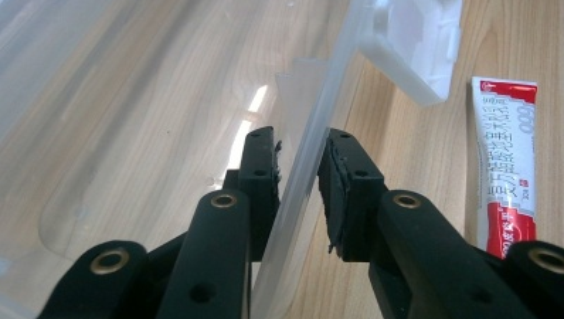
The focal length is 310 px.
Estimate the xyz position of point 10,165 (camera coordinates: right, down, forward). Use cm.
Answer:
(-20.0, 0.4, 22.1)

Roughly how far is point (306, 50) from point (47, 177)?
0.206m

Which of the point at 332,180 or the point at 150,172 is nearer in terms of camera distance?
the point at 332,180

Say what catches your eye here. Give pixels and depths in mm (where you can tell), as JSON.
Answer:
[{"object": "clear plastic box", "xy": [315, 141]}, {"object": "wooden table", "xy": [529, 31], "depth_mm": 207}, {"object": "red-and-white tube", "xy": [505, 162], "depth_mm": 155}]

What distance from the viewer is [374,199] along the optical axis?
7.9cm

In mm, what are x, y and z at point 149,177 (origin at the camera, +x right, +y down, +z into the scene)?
(-87, 12, 200)

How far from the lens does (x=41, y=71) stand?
257 mm

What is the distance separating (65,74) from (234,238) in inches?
10.64

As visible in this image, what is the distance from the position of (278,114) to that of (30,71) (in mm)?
225

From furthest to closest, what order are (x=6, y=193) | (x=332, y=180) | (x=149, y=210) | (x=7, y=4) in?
(x=7, y=4) → (x=6, y=193) → (x=149, y=210) → (x=332, y=180)

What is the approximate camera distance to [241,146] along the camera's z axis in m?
0.201

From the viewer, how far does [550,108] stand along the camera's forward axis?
18.2 centimetres

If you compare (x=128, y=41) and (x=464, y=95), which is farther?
(x=128, y=41)

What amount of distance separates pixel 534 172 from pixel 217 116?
7.25 inches

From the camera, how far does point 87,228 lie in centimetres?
19.1

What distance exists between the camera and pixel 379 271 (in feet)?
0.256

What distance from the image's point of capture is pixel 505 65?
0.199 metres

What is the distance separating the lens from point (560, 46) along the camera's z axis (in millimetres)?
199
